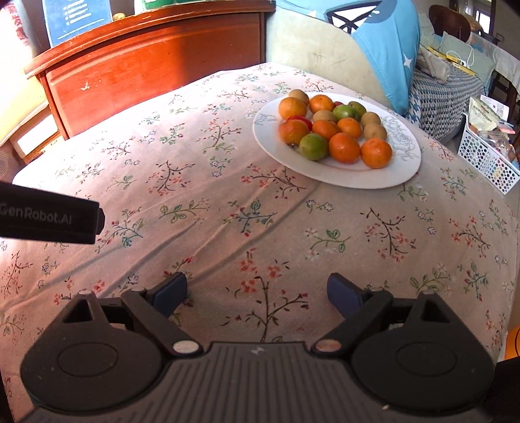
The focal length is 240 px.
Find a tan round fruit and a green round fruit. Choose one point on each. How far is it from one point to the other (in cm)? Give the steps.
Tan round fruit: at (372, 129), depth ~ 23.7 cm
Green round fruit: at (313, 147), depth ~ 21.6 cm
Difference in the image plane ~ 8.4 cm
Depth difference = 23.7 - 21.6 = 2.1 cm
Distance = sqrt(difference in the image plane**2 + depth difference**2) = sqrt(8.4**2 + 2.1**2) = 8.7 cm
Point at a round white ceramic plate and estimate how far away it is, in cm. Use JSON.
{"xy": [405, 162], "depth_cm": 22.2}
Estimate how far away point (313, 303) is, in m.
0.148
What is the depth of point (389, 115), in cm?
28.2
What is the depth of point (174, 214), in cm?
20.0
